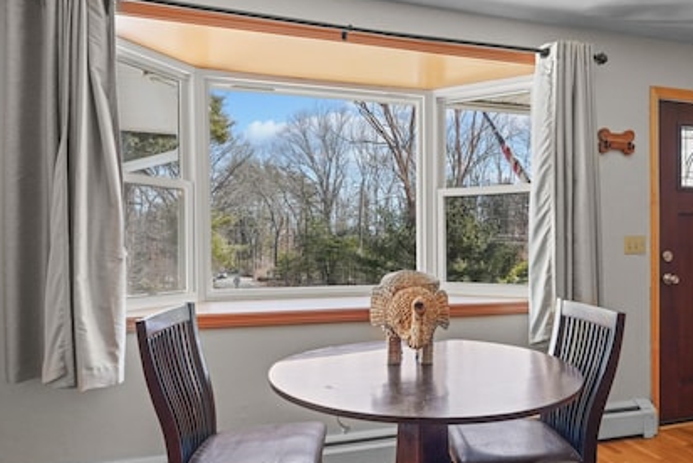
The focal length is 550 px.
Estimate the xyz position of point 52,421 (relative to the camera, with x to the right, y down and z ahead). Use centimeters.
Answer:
(-119, 78, 231)

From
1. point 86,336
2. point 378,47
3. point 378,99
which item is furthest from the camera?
point 378,99

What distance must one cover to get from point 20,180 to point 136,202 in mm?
522

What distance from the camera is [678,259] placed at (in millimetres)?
3191

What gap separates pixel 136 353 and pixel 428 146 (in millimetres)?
1923

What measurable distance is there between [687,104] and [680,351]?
1507 mm

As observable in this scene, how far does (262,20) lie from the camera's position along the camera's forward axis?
99.5 inches

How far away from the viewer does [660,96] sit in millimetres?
3155

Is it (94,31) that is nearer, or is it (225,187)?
(94,31)

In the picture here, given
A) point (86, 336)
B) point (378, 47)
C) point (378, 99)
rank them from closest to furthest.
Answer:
point (86, 336) → point (378, 47) → point (378, 99)

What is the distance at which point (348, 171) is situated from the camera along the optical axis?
125 inches

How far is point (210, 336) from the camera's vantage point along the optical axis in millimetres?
2523

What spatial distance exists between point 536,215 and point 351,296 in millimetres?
1115

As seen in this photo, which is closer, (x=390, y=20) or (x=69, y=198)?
(x=69, y=198)

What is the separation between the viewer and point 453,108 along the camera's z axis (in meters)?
3.27

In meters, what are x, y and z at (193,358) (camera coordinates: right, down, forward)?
(-0.55, 0.46, 2.01)

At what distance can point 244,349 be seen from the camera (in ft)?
8.39

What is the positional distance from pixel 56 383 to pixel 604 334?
6.77 feet

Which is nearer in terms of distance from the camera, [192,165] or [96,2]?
[96,2]

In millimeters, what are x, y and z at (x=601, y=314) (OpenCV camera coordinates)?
(902, 293, 1868)

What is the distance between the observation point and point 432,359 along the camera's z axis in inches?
73.0

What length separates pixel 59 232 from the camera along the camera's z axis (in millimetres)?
2143

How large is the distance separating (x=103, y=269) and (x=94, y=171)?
15.2 inches
